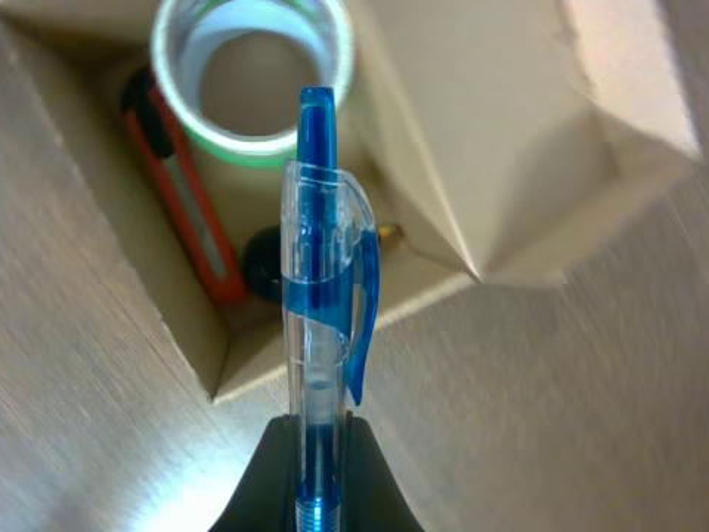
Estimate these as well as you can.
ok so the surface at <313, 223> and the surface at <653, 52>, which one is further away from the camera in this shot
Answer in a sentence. I think the surface at <653, 52>.
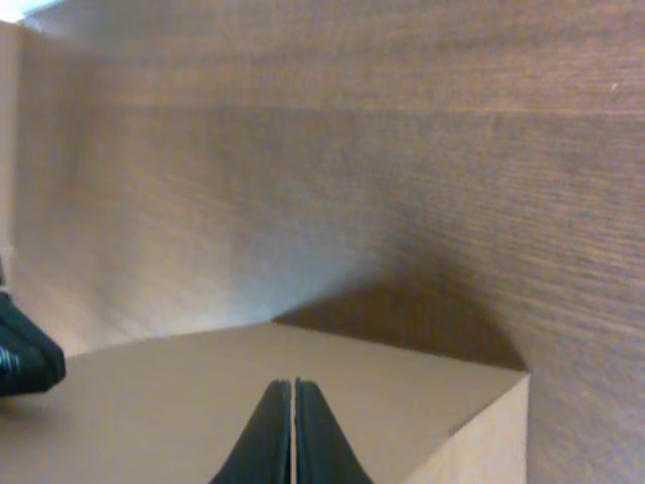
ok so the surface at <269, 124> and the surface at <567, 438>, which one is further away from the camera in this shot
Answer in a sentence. I think the surface at <269, 124>.
